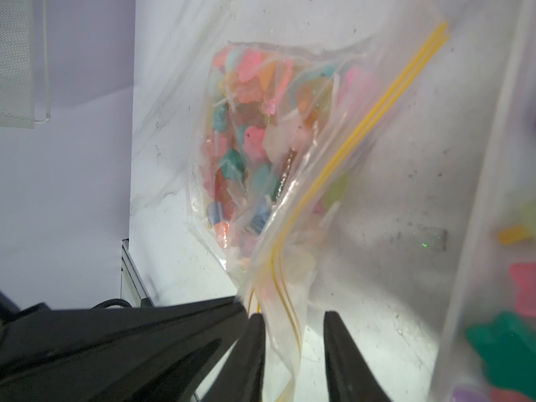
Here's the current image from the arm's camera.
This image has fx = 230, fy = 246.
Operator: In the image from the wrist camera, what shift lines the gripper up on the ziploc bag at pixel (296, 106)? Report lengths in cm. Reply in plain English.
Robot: About 0.2 cm to the right and 7.2 cm up.
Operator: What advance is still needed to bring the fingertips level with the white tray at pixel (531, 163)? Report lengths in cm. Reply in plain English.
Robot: About 0.9 cm along the axis.
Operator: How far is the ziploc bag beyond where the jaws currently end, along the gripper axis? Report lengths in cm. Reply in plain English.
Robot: Roughly 7.8 cm ahead of the tips.
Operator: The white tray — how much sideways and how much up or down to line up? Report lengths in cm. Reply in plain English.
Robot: 7.9 cm to the right and 6.3 cm up, roughly.
